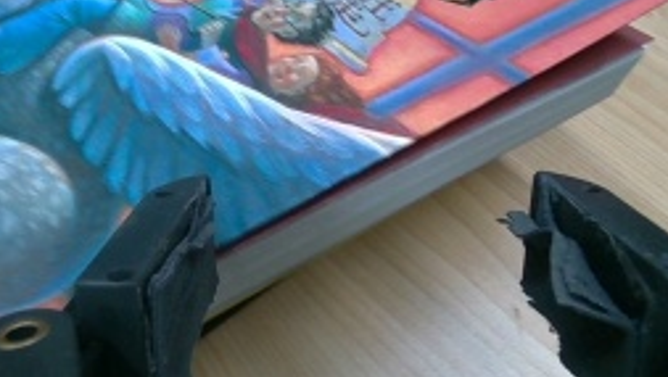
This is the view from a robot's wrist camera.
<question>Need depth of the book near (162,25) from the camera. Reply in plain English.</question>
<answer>Its depth is about 0.145 metres.</answer>
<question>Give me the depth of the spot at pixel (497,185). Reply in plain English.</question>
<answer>It's about 0.223 metres away.</answer>
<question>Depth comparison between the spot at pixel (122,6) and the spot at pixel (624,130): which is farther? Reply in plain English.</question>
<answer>My answer is the spot at pixel (624,130).</answer>
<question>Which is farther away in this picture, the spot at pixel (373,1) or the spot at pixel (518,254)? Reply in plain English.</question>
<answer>Probably the spot at pixel (518,254).</answer>
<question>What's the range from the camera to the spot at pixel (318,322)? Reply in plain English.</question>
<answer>0.183 metres, roughly.</answer>
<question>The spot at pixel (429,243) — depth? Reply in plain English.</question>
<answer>About 0.204 metres.</answer>
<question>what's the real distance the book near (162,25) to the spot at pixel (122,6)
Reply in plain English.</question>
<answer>The distance is about 0.014 metres.</answer>
